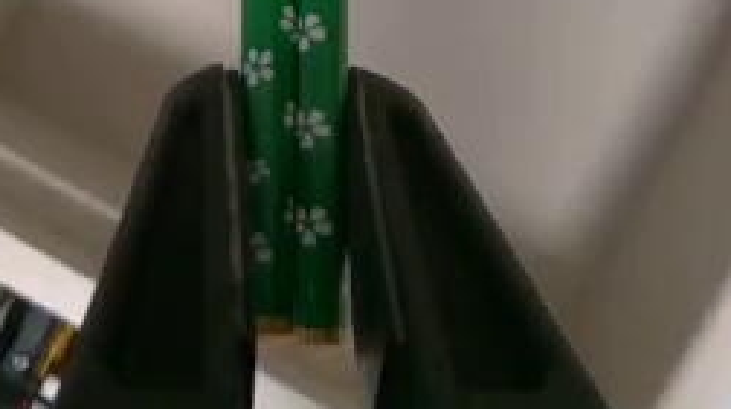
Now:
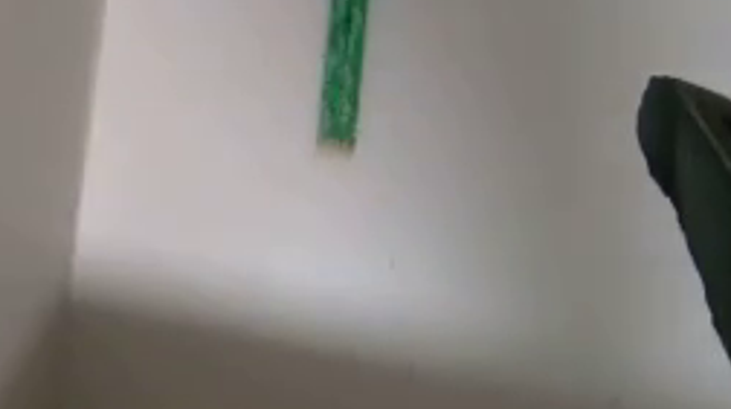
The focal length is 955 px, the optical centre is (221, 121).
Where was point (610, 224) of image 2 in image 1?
[442, 47]
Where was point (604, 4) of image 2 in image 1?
out of view
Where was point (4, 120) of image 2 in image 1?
out of view
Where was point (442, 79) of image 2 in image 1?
out of view
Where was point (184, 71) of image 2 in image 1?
out of view
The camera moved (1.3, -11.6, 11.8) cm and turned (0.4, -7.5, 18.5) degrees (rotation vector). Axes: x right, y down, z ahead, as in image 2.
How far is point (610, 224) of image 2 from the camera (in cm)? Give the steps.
Match in image 1: (442, 47)
Lens distortion: small
Corrected for the turn = (442, 47) rotated by (-0.4, 7.5, -18.5) degrees = (540, -38)
Shift in y = -38 - 224 = -262 px
Pixels from centre = -38 - 121 = -159 px
Depth = (focal length · move down - pixels from centre · move ahead) / shift = (955 · (-11.6) - (-159) · 11.8) / (-262) = (-11078 - (-1876.2)) / (-262) = -9201.8 / (-262) = 35.1 cm
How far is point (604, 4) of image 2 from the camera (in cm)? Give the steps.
Match in image 1: out of view, so can't triangulate
Estimated depth ≈ 34.6 cm
